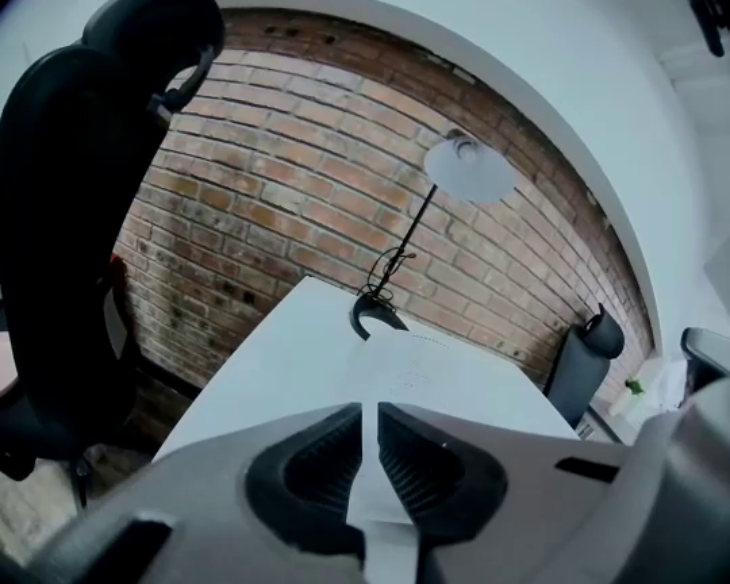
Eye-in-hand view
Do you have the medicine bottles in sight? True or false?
False.
In this photo, does the surface at (398, 218) lie less than 29 centimeters from the point the shot was taken from? True or false?
False.
How far off is the lamp from whoever took this picture in cm? Tell me briefly. If it isn't there, say skip.
Somewhere near 28.7 centimeters.
